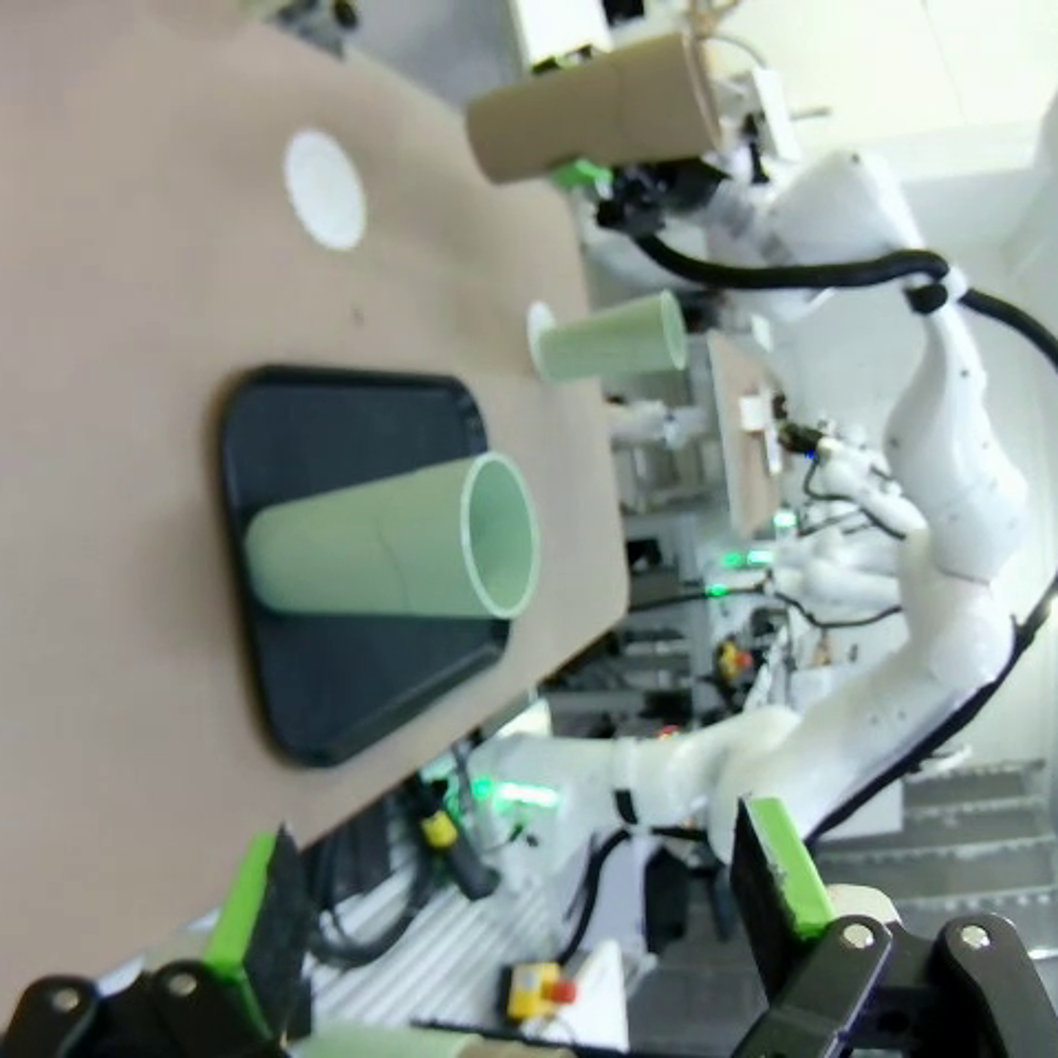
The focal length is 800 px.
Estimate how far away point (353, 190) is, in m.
0.610
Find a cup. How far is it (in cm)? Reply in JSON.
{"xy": [435, 541], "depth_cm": 39.0}
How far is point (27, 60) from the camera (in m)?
0.340
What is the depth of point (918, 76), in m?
2.976
